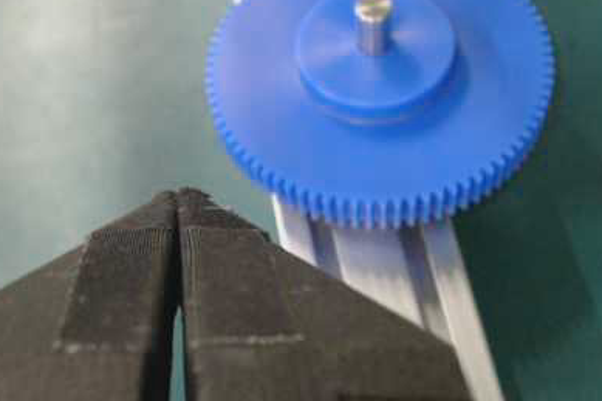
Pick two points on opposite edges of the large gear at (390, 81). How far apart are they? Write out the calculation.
True size ≈ 11.6 cm
Opposite edges: (213, 116), (552, 50)
Size in the image = √((552 - 213)² + (116 - 50)²) = 345 px
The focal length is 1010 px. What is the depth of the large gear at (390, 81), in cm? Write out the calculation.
Depth = focal length × true size / size in the image = 1010 × 11.6 / 345 = 34.0 cm
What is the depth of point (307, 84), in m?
0.341
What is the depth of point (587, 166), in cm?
37.2
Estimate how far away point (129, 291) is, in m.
0.112
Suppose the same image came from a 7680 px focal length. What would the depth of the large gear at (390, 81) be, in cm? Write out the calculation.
Depth = focal length × true size / size in the image = 7680 × 11.6 / 345 = 258.2 cm
